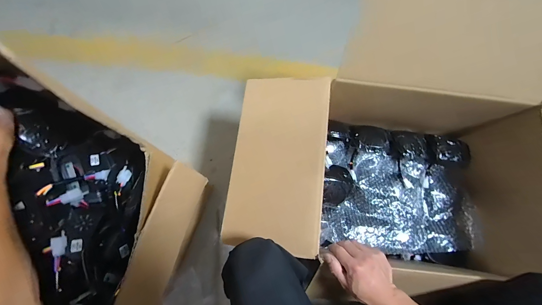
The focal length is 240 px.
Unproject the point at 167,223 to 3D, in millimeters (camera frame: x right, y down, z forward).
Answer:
(-188, 129, 437)

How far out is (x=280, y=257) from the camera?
0.40m

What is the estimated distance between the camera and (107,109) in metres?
0.80

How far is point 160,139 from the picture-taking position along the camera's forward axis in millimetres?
881

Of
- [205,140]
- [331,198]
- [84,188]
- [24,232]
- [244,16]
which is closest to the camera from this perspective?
[24,232]

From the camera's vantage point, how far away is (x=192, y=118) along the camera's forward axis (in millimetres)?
922

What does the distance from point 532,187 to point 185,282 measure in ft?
3.25

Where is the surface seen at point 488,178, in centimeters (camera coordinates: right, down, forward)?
(65.6, 7.8, 72.6)

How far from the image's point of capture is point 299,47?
1065mm

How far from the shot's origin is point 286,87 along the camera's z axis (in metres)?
0.60

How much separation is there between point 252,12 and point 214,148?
633 millimetres

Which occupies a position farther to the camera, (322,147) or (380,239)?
(380,239)

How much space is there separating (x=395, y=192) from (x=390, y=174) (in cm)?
5.5

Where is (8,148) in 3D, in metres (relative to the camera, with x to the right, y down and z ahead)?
(-0.380, -0.005, 0.348)

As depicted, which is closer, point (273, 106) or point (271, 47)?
point (273, 106)

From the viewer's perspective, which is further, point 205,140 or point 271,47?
point 271,47

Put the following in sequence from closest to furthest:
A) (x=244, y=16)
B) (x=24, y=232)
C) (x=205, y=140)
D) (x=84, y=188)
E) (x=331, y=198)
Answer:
1. (x=24, y=232)
2. (x=84, y=188)
3. (x=331, y=198)
4. (x=205, y=140)
5. (x=244, y=16)

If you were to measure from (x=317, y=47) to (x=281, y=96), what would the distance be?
1.857 ft

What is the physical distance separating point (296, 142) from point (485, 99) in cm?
47.9

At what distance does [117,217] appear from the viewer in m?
0.43

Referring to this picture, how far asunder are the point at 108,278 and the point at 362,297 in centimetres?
43.5

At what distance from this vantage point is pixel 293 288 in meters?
0.42

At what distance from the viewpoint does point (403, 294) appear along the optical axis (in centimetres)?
43.9
